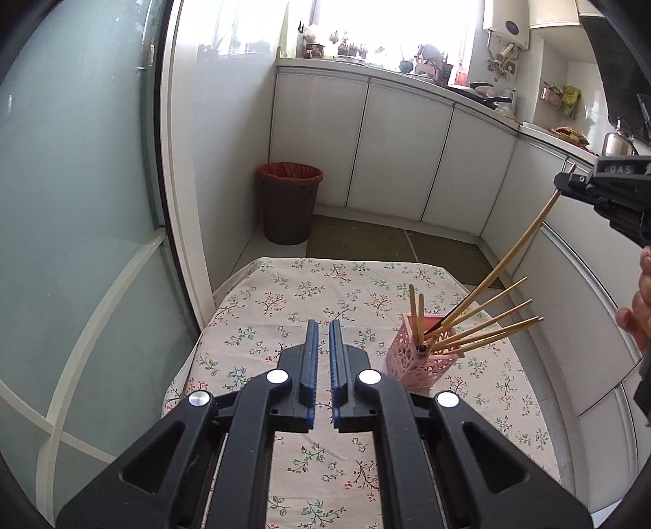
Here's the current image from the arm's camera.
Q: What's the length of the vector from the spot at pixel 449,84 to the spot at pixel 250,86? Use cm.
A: 134.4 cm
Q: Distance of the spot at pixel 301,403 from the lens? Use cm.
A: 7.1 cm
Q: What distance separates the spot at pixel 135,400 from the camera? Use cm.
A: 19.2 cm
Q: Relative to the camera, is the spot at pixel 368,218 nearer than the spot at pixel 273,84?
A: no
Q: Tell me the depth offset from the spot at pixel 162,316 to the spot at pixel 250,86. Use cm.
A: 35.7 cm
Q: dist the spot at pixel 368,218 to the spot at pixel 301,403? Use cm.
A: 126.5 cm
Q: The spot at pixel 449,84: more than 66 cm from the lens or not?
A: yes
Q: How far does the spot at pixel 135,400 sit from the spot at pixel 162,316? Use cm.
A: 12.5 cm
